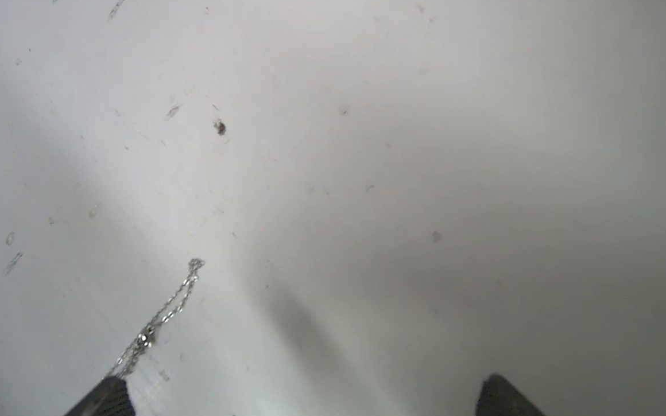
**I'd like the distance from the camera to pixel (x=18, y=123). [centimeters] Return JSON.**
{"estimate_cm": 17.2}

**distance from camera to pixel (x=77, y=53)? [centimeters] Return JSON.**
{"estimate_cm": 17.0}

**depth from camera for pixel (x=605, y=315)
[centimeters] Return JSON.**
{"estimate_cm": 11.6}

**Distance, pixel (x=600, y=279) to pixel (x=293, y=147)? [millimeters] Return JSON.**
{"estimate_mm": 101}

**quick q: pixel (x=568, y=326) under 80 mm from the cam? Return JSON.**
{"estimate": false}

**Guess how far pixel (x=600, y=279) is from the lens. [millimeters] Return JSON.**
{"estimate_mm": 118}

